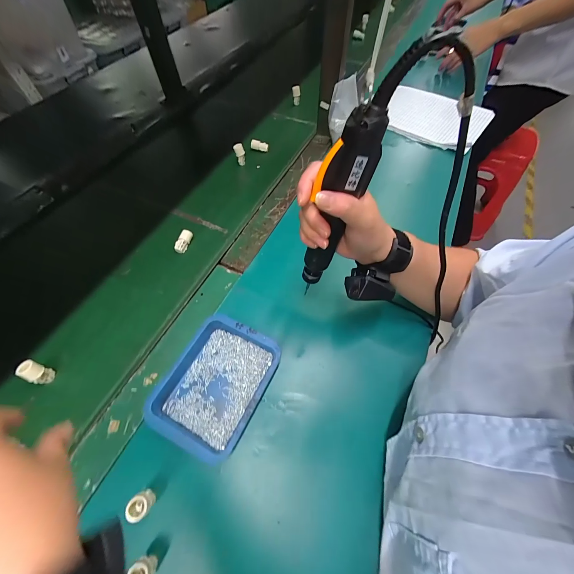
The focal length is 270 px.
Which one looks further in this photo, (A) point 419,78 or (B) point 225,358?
(A) point 419,78

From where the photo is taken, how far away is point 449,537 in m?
0.167

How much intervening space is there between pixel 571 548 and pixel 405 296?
280 millimetres

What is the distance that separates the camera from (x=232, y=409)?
1.117 feet

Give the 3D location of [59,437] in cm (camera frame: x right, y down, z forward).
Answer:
(-16.7, 11.0, 19.6)

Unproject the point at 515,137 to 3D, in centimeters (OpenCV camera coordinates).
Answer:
(86.8, -56.7, 101.9)

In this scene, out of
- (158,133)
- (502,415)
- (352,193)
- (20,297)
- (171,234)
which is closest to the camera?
(502,415)

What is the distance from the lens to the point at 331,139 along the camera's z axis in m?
0.639

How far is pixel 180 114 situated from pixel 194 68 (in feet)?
1.876

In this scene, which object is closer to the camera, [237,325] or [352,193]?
[352,193]

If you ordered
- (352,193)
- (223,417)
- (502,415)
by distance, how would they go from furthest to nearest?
1. (223,417)
2. (352,193)
3. (502,415)

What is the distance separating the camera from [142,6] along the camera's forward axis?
579mm

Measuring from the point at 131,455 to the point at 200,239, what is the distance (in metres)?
0.349

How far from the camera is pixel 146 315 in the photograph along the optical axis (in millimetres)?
441

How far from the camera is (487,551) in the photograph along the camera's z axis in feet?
0.487

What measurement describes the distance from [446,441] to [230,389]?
0.247 metres

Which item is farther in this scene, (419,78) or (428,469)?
(419,78)

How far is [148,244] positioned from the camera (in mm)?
484

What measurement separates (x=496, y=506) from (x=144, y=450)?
391mm

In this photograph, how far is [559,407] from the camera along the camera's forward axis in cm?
16.4

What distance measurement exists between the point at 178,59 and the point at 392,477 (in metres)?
1.459

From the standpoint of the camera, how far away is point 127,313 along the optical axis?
1.416 ft

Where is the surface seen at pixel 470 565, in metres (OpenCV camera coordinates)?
(0.104, 0.158, 0.152)
